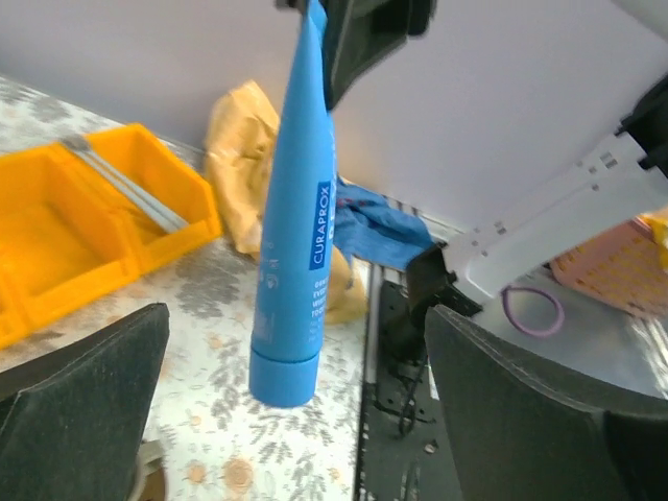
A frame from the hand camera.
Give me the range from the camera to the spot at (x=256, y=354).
17.6cm
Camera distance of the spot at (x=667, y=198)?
37.2cm
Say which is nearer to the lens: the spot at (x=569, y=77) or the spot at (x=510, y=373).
the spot at (x=510, y=373)
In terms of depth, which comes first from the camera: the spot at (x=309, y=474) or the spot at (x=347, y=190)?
the spot at (x=309, y=474)
